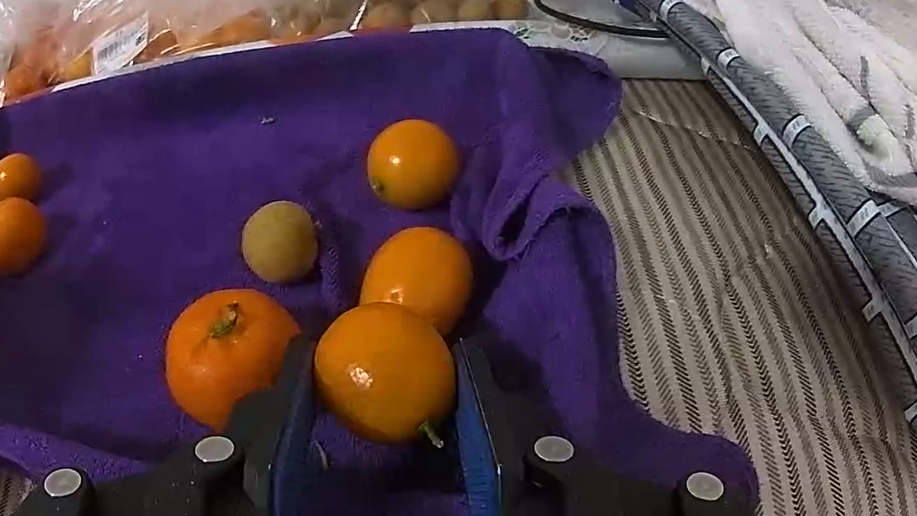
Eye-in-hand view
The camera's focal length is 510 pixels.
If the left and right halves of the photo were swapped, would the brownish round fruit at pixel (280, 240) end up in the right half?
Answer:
yes
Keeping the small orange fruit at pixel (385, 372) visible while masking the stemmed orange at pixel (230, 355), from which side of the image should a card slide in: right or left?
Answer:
left
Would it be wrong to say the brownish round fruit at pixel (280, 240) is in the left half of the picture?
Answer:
no
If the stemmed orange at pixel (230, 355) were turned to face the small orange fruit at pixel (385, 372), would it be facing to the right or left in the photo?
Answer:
right
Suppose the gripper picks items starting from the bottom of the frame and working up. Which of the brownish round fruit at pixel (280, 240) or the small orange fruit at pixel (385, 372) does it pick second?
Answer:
the brownish round fruit
